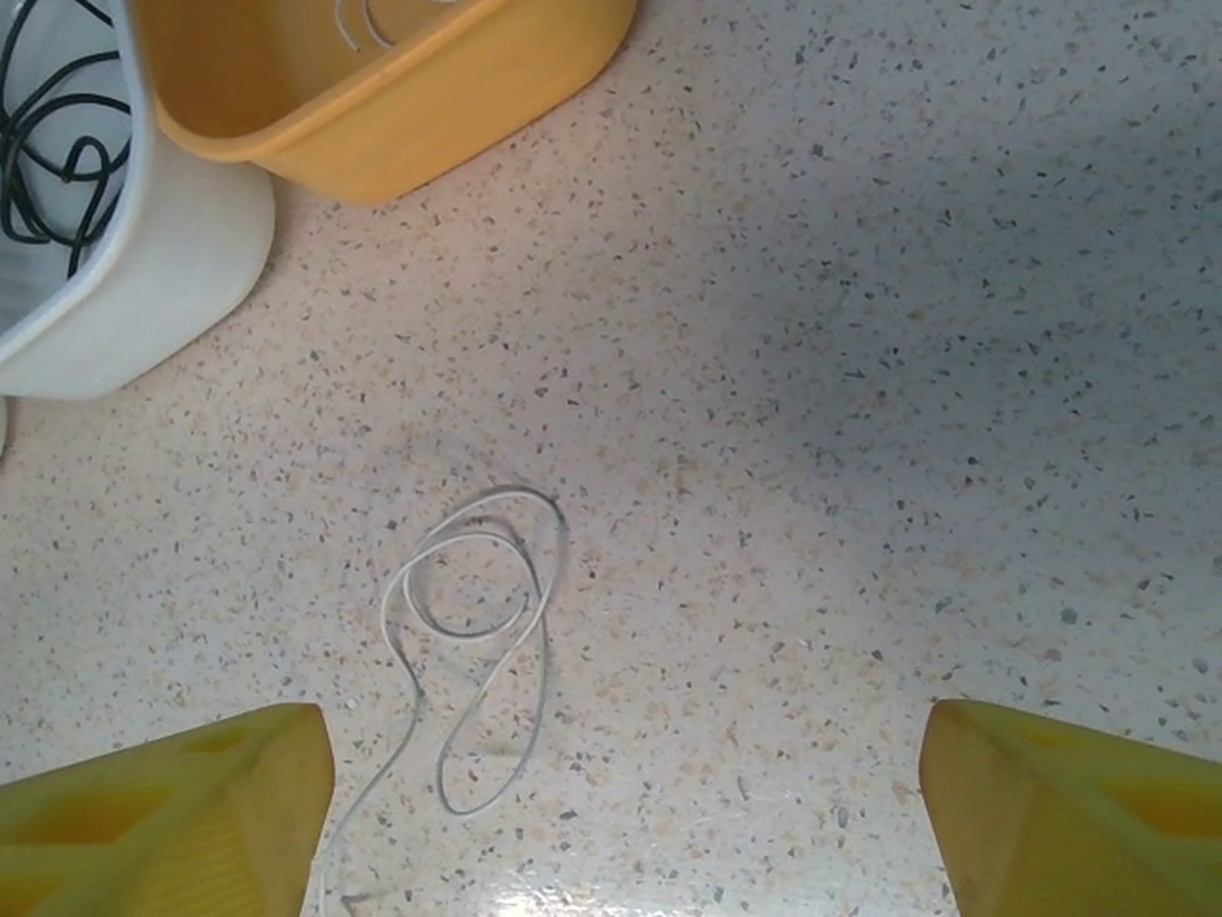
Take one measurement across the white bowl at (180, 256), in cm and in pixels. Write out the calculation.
True span ≈ 12.1 cm
Opposite edges: (137, 42), (137, 375)
Span in pixels = 375 − 42 = 333 px
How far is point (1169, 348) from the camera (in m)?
0.18
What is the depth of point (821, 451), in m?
0.21
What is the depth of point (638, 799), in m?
0.21
